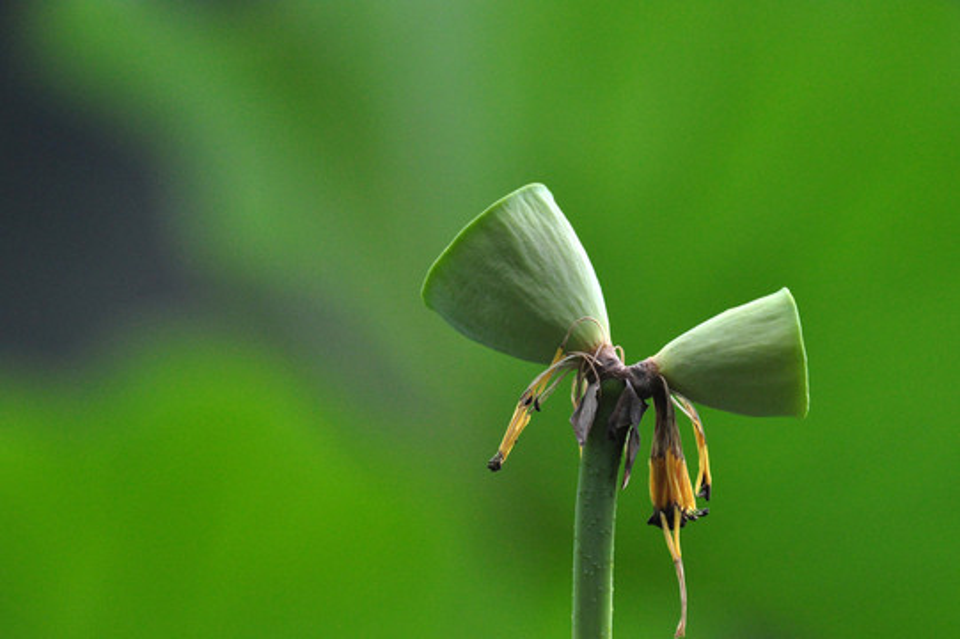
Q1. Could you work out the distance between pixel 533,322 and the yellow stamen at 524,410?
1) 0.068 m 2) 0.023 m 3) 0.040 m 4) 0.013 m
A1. 2

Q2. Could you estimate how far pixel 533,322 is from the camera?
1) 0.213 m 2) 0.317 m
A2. 2

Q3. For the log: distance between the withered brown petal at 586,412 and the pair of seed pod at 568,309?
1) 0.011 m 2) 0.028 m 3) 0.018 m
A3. 2

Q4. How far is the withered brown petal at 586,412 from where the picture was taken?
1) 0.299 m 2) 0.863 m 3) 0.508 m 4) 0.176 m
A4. 1

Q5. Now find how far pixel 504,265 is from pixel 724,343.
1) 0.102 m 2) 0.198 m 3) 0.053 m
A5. 3

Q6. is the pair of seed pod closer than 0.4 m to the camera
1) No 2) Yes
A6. 2

